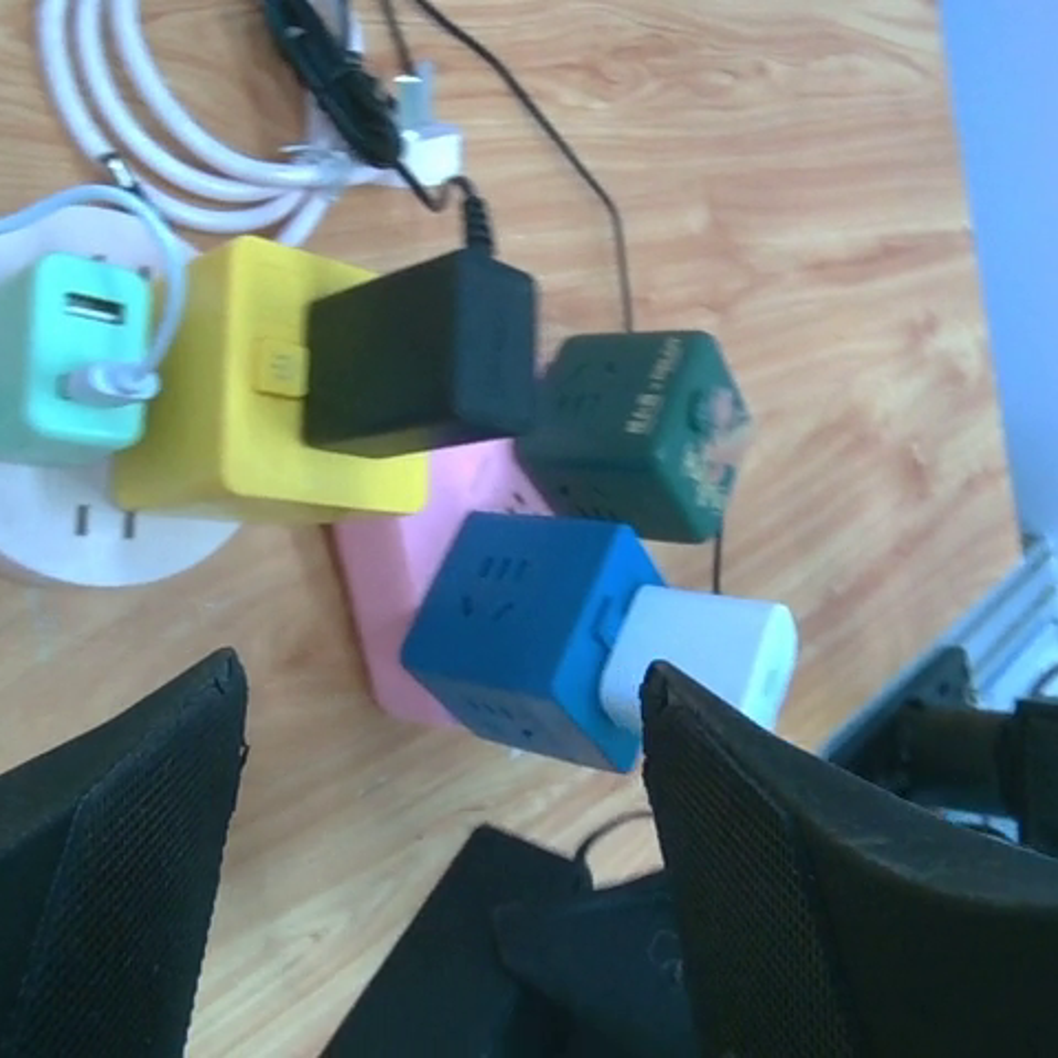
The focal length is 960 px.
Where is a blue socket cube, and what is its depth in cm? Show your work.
Location: (523, 607)
Edge pixels: (514, 745), (545, 518)
Size in pixels = sqrt((545 - 514)^2 + (745 - 518)^2) = 229 px
Actual size: about 7.1 cm
Distance from the camera = focal length * actual size / size in pixels = 960 * 7.1 / 229 = 29.8 cm
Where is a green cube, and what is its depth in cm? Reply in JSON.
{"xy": [627, 452], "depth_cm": 30.2}
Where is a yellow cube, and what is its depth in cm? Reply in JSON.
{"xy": [225, 463], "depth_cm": 20.6}
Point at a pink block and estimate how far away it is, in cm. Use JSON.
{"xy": [393, 549], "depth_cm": 30.2}
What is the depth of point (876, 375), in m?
0.594
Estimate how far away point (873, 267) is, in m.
0.598
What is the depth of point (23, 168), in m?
0.264
